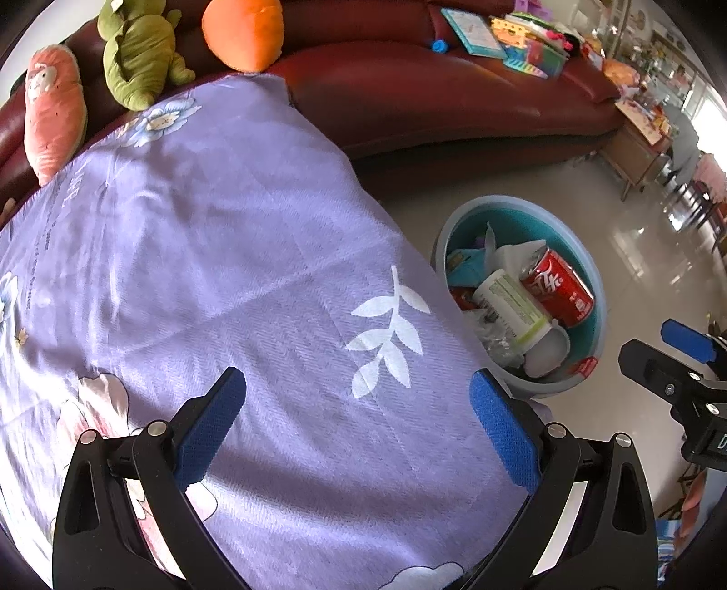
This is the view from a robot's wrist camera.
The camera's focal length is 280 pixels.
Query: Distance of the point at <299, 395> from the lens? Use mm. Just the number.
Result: 139
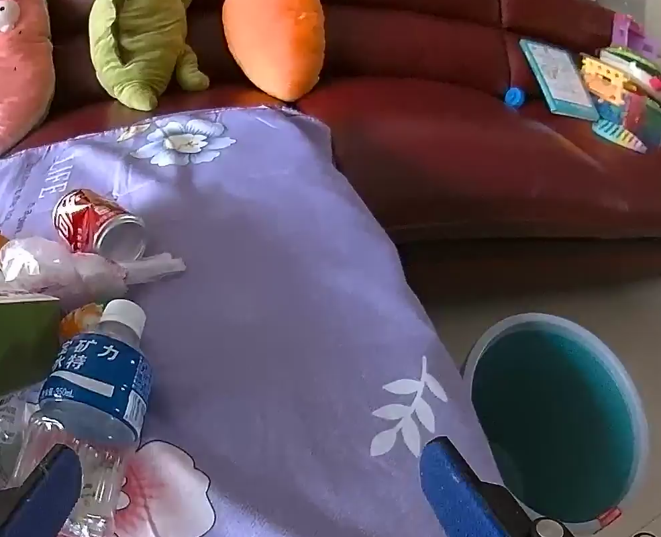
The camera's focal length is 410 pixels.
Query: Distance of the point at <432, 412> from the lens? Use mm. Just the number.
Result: 254
